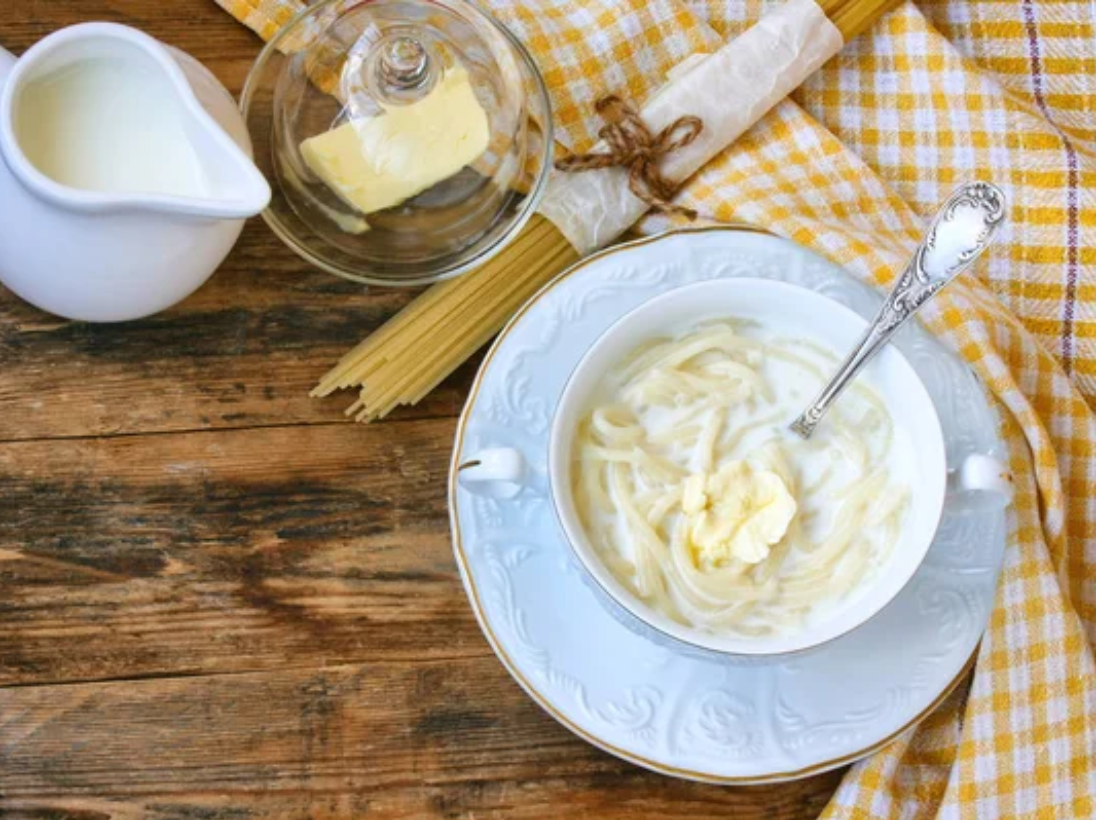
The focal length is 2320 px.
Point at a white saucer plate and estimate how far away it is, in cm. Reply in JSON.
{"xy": [663, 679], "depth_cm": 73.5}
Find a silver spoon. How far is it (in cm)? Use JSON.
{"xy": [920, 282], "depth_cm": 68.7}
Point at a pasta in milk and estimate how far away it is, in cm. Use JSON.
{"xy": [735, 479], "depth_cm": 70.9}
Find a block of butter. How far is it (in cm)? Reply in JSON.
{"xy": [402, 146], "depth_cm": 75.1}
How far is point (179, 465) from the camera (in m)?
0.775
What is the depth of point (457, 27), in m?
0.770
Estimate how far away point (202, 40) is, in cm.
79.5
